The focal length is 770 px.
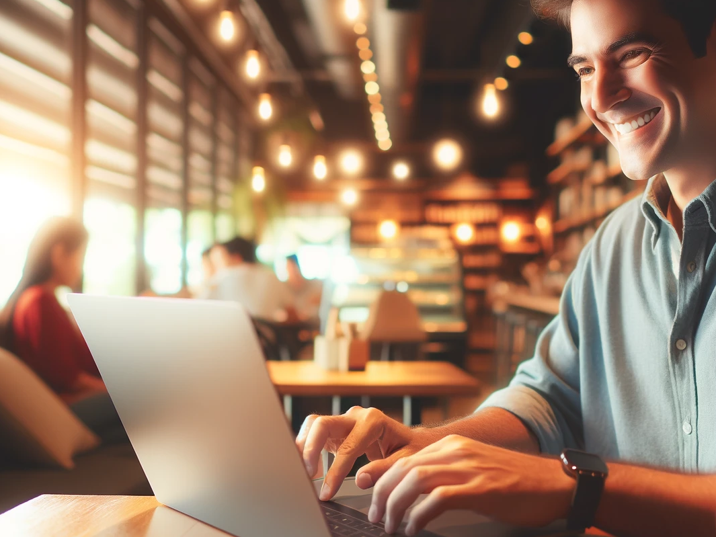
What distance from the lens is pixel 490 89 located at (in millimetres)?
7375

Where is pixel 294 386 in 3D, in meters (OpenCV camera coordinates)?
(-0.24, 0.45, 3.02)

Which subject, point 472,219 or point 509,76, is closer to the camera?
point 509,76

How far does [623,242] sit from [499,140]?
496 inches

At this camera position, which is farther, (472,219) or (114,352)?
(472,219)

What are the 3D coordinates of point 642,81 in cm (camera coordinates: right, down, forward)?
(42, -28, 110)

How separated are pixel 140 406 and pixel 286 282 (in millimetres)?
8612

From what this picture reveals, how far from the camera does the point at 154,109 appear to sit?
292 inches

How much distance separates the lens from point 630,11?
3.54 ft

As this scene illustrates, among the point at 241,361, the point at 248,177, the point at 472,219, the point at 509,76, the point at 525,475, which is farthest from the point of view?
the point at 472,219

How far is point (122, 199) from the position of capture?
6.44m

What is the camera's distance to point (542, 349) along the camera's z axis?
1.37 metres

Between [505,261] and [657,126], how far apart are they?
1302cm

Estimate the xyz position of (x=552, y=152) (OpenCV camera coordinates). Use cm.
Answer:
(253, -151, 978)

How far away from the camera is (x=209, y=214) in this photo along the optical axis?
367 inches

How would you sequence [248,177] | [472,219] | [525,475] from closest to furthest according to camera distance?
1. [525,475]
2. [248,177]
3. [472,219]

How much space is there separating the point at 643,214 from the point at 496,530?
701 mm

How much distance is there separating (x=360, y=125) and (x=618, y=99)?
1279 cm

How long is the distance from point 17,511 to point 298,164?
41.7 feet

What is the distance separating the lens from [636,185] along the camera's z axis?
5506 millimetres

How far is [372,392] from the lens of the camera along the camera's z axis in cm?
298

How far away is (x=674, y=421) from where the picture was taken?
1.14m

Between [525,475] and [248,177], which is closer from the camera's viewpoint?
[525,475]
